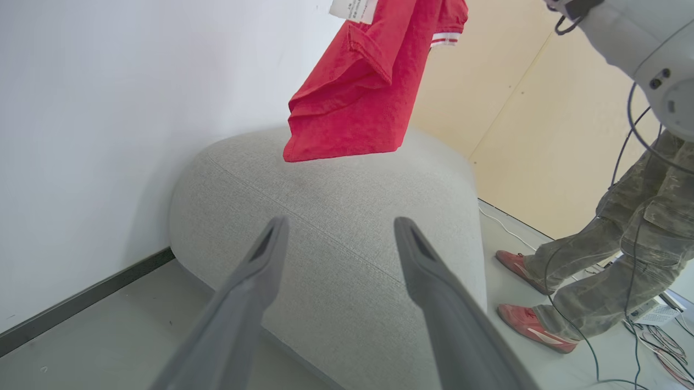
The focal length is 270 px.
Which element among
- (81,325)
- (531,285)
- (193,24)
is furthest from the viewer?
(531,285)

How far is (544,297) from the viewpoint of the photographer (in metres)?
1.099

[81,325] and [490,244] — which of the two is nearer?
[81,325]

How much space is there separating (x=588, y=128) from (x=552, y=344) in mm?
1286

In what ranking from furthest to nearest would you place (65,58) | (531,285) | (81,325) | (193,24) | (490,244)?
(490,244) > (531,285) > (81,325) > (193,24) > (65,58)

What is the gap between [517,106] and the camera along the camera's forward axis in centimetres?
155.9

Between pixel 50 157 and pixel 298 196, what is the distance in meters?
0.318

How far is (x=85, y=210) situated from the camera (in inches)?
15.74

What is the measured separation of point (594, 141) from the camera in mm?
1489

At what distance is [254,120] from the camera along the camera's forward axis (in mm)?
624

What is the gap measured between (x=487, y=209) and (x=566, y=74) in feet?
2.844

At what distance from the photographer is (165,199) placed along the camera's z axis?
1.736 ft

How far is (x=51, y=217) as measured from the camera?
0.360 m

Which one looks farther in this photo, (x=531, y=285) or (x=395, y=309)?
(x=531, y=285)

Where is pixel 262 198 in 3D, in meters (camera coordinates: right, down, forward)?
(-0.128, 0.005, 0.414)

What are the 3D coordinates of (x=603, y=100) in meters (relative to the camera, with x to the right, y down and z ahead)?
(1.405, -0.520, 1.405)

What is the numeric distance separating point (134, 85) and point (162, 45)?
68 millimetres

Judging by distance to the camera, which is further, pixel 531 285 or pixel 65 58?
pixel 531 285

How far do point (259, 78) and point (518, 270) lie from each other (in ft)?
4.136

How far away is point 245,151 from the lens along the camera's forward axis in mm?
461

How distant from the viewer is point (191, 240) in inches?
18.16

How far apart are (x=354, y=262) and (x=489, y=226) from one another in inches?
54.90

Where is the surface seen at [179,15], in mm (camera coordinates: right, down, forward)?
(-228, -246, 350)
